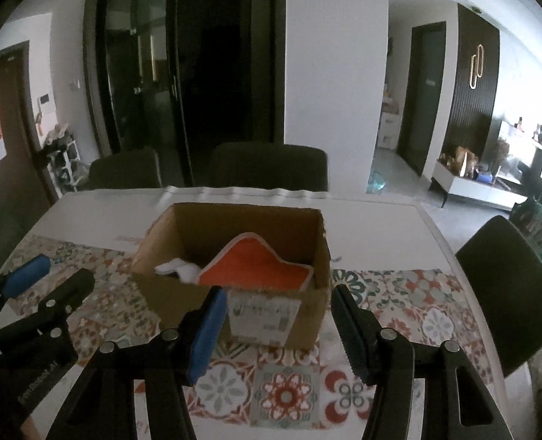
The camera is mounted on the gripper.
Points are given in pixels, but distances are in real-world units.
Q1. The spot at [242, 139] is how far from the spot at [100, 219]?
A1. It comes to 1.200 m.

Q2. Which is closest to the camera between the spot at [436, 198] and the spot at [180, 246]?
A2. That would be the spot at [180, 246].

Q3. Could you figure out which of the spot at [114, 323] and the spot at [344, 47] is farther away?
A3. I think the spot at [344, 47].

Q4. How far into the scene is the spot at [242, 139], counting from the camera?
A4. It's roughly 1.576 m from the lens.

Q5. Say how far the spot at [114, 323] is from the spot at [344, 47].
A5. I get 1.533 m.

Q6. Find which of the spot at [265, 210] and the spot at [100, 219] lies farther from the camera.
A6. The spot at [100, 219] is farther.

